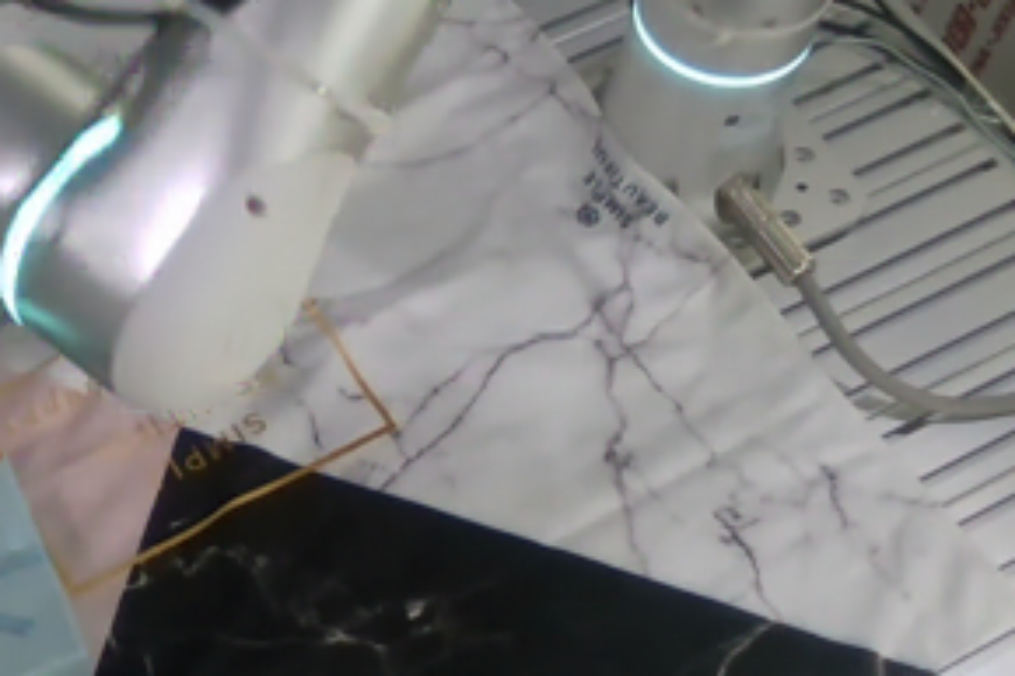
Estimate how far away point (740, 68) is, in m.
1.069
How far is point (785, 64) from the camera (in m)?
1.081
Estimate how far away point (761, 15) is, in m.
1.027
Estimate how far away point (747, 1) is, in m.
1.017
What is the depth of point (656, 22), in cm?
107.8
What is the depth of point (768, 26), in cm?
103.5
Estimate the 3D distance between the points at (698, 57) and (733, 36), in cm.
3.1
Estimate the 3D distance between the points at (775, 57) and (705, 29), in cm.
5.6
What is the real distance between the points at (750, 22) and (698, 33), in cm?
3.6
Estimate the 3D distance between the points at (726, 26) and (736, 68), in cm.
3.9
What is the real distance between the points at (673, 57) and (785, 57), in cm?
7.3
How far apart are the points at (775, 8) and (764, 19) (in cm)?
1.0
